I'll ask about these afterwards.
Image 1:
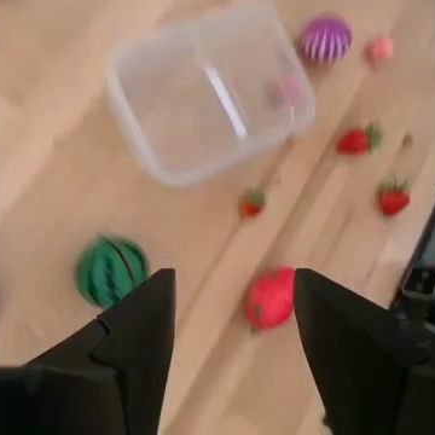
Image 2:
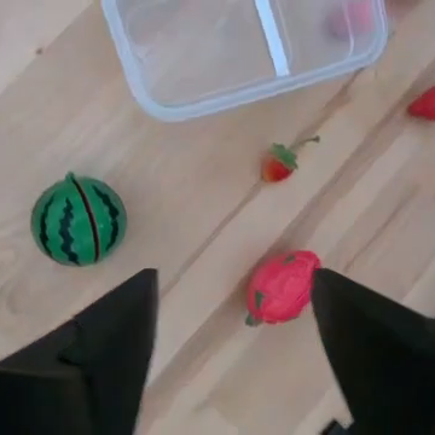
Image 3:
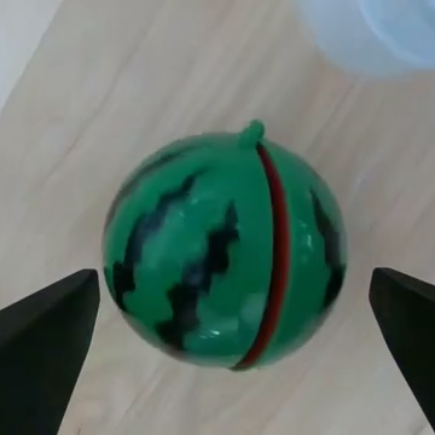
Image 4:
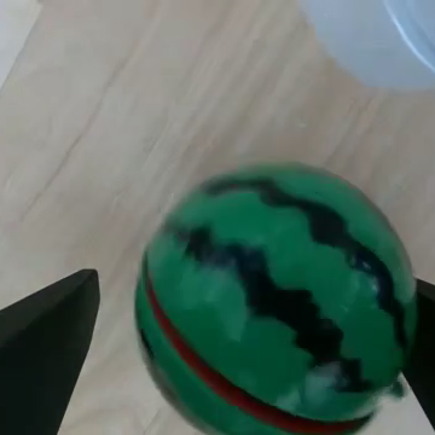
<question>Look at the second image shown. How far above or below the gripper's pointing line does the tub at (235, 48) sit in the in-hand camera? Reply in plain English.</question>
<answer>Approximately 3.1 in up.</answer>
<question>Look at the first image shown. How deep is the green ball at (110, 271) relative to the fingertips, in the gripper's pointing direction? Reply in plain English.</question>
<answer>Around 7.3 in to go.</answer>
